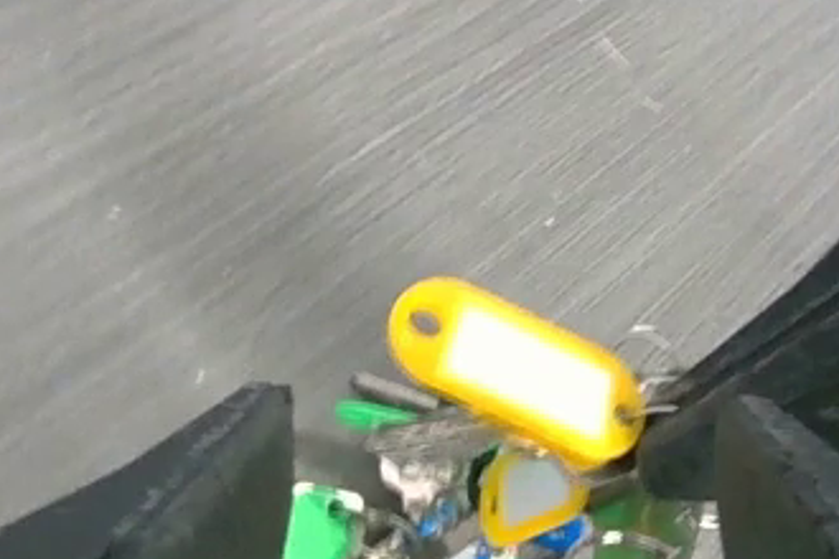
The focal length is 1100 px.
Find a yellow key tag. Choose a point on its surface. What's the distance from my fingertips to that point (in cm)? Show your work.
Where the fingertips would meet: at (500, 410), depth: about 14.9 cm
Yellow key tag: at (530, 486), depth: about 20.3 cm
Ahead = object depth - fingertip depth = 20.3 - 14.9 = 5.4 cm
Right of the fingertips: about 0.5 cm
Down from the fingertips: about 2.1 cm
Total distance = sqrt(ahead^2 + right^2 + down^2) = sqrt(5.4^2 + 0.5^2 + 2.1^2) = 5.8 cm
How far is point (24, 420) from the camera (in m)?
0.281
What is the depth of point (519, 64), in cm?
40.5
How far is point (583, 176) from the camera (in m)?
0.402
